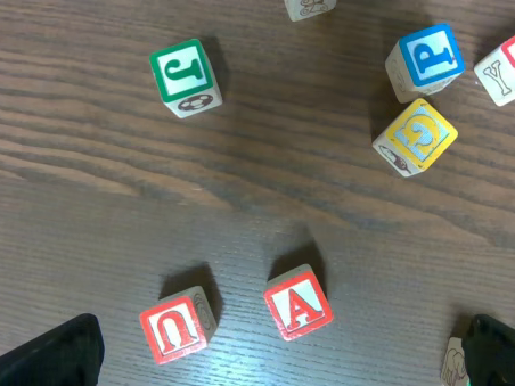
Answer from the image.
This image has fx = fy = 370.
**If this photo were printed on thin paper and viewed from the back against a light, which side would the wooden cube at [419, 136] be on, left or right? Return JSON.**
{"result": "left"}

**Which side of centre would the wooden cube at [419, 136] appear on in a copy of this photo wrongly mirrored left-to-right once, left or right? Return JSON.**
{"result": "left"}

